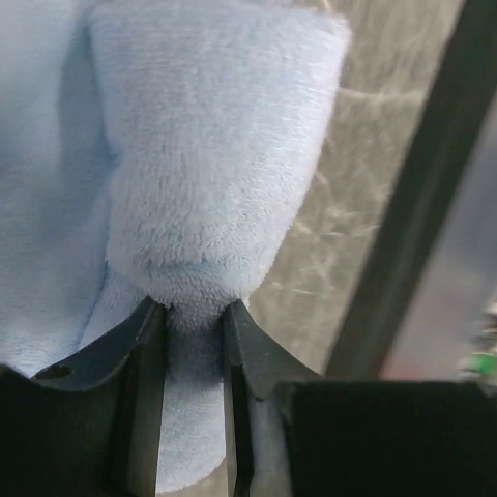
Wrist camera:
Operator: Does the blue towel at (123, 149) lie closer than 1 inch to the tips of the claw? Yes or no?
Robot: no
